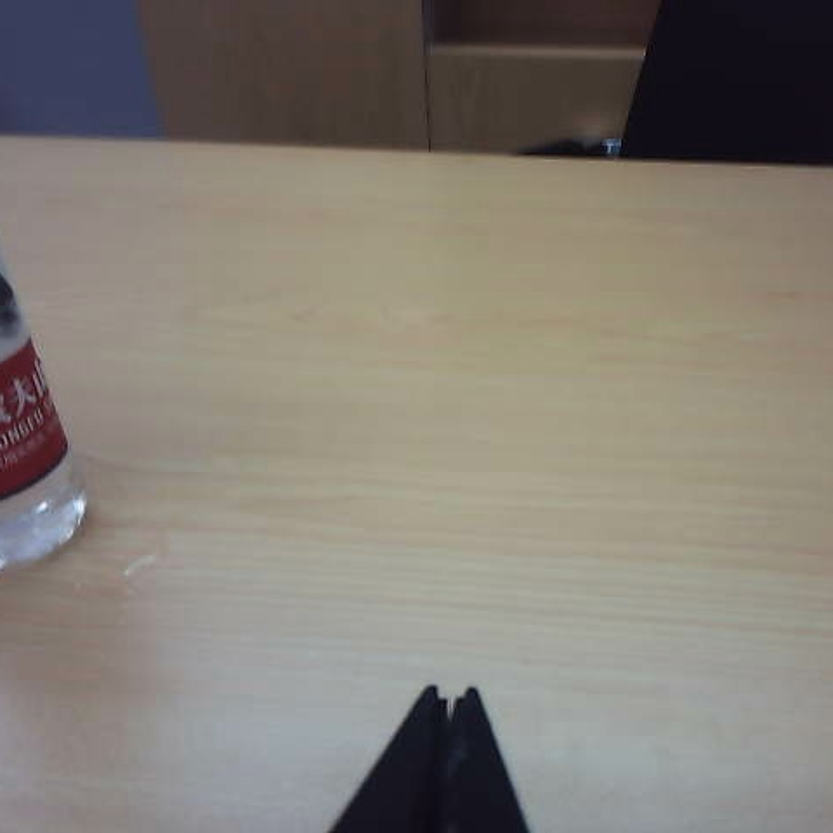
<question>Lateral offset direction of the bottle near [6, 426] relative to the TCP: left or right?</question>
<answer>left</answer>
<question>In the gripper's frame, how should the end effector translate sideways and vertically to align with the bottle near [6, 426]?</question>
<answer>left by 180 mm, down by 69 mm</answer>
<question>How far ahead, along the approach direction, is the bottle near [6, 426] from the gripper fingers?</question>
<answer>172 mm</answer>
